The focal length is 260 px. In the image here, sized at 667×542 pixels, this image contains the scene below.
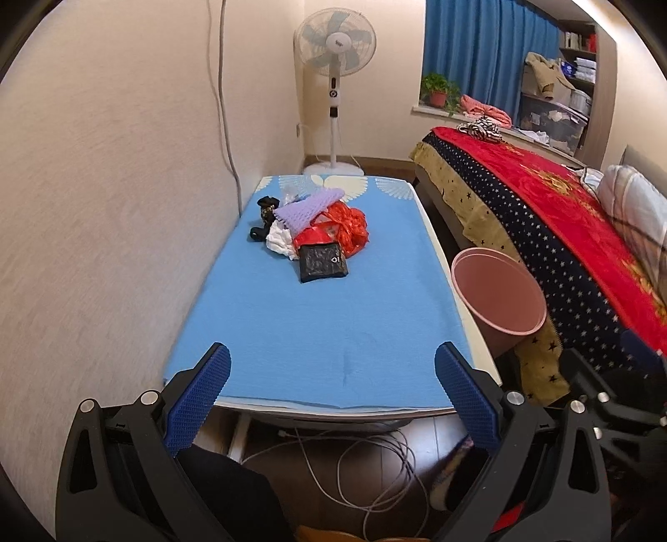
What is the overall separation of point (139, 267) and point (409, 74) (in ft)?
5.963

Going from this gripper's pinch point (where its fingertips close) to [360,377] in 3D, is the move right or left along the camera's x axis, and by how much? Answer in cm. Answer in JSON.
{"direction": "right", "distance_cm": 3.5}

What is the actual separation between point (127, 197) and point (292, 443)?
0.573 meters

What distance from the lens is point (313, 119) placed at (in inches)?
60.04

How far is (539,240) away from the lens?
453 millimetres

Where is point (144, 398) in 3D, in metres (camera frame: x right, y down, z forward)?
(-0.064, 0.042, 0.060)

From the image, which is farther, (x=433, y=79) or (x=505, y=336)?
(x=433, y=79)

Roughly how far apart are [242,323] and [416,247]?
37.1 centimetres

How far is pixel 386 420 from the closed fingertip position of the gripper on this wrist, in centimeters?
22.8

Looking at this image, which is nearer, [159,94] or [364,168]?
[159,94]

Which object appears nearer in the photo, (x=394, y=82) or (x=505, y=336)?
(x=505, y=336)

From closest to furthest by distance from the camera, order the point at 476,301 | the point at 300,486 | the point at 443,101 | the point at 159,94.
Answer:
the point at 159,94, the point at 300,486, the point at 476,301, the point at 443,101

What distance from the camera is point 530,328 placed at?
42.3 cm

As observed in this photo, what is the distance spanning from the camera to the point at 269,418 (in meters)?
0.499

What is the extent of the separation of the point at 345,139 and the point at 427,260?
1472 millimetres

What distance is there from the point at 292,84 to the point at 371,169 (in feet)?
2.795

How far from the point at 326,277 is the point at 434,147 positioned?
1032 mm

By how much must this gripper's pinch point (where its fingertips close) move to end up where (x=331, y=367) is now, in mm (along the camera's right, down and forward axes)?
(-4, 93, 197)

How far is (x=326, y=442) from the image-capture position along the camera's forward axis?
0.501 m

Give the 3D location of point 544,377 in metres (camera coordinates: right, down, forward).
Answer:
(0.450, 0.227, 0.378)

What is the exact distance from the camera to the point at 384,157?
172.9 centimetres

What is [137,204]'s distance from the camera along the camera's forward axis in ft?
0.783

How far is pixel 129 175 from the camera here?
214 millimetres

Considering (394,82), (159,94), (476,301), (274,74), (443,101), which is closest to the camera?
(159,94)

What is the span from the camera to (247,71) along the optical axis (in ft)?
1.610

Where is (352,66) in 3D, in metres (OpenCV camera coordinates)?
(0.096, -1.139, 1.087)

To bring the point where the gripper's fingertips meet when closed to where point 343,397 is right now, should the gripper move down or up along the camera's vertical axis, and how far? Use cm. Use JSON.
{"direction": "down", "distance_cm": 12.0}
